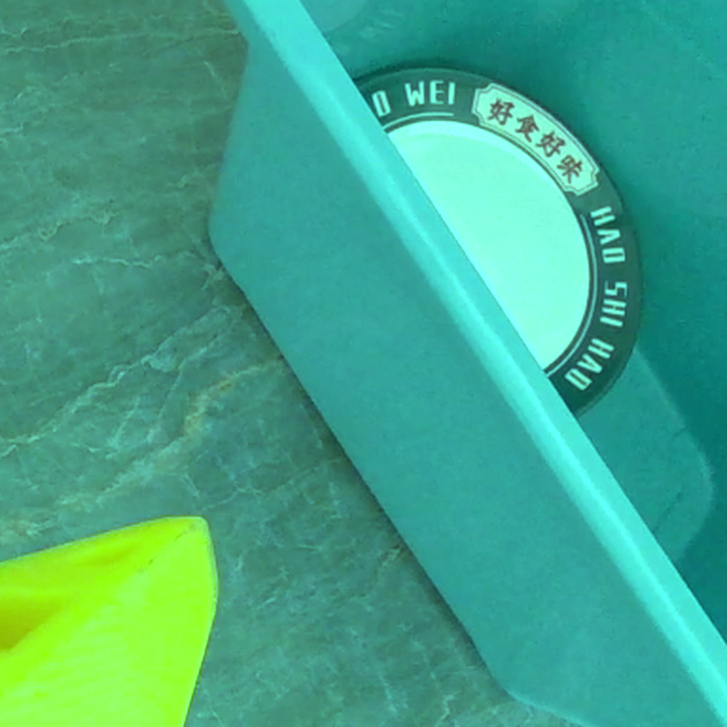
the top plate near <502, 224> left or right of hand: right
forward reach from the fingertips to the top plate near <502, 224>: 0.28 meters
